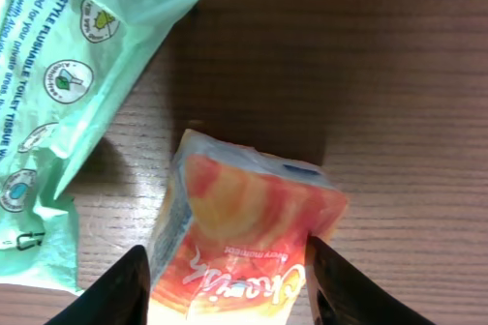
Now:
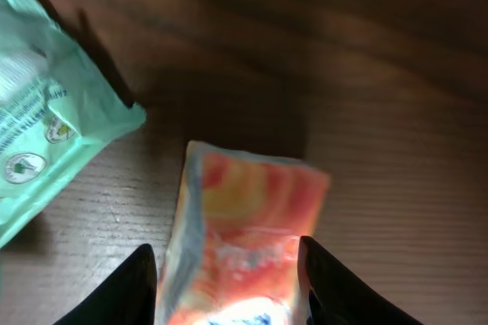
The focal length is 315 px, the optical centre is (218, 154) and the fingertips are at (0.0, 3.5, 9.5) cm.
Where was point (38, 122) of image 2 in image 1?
[65, 8]
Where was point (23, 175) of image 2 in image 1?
[70, 92]
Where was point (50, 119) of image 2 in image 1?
[81, 4]
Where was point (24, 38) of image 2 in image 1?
out of view
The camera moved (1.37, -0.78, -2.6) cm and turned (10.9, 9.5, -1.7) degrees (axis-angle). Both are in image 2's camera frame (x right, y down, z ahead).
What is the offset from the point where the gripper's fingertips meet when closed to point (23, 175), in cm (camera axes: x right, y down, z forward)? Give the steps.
Same point in image 1: (70, 92)
Lens distortion: small
Corrected for the turn = (70, 92) rotated by (-10.9, -9.5, 1.7) degrees = (6, 144)
Shift in y = 144 - 175 = -31 px
Pixels from centre = 144 - 154 = -10 px
Depth = (focal length * move down - pixels from centre * move ahead) / shift = (315 * (-0.78) - (-10) * (-2.6)) / (-31) = (-245.7 - 26) / (-31) = -271.7 / (-31) = 8.8 cm
Right of the camera = (x - centre x) * depth / focal length = (23 - 218) * 8.8 / 315 = -5.4 cm
Down from the camera = (y - centre y) * depth / focal length = (175 - 154) * 8.8 / 315 = 0.6 cm
Offset = (right, down, depth) - fingertips = (-5.4, 0.6, 8.8) - (0.0, 3.5, 9.5) = (-5.4, -2.9, -0.7) cm
Between the fingers? no
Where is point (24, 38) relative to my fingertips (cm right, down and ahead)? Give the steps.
Same point in image 1: out of view, so can't triangulate
Depth by eye: about 9.9 cm
Right of the camera = (x - centre x) * depth / focal length = (24 - 218) * 9.9 / 315 = -6.1 cm
Down from the camera = (y - centre y) * depth / focal length = (38 - 154) * 9.9 / 315 = -3.6 cm
Offset = (right, down, depth) - fingertips = (-6.1, -3.6, 9.9) - (0.0, 3.5, 9.5) = (-6.1, -7.1, 0.4) cm
Between the fingers? no
